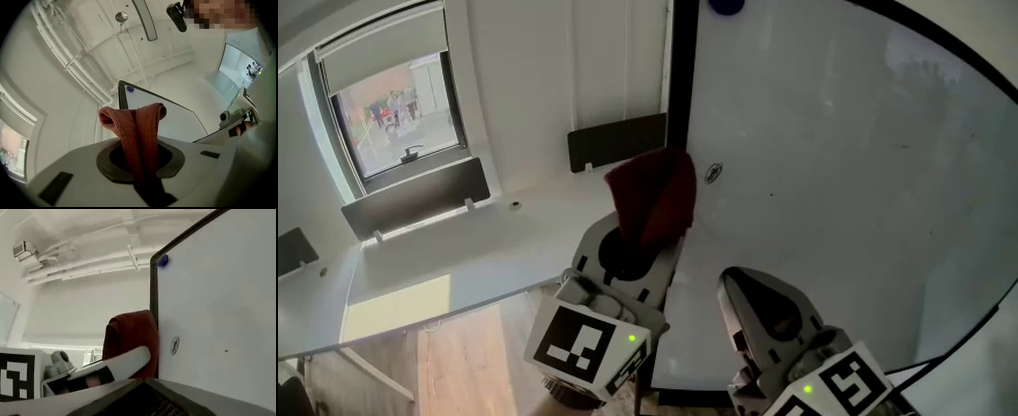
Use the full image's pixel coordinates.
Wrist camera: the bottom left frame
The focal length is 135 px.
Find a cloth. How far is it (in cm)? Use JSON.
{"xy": [129, 335], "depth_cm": 18.4}
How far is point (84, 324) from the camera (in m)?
1.72
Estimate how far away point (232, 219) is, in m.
0.17
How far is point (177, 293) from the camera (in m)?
0.21
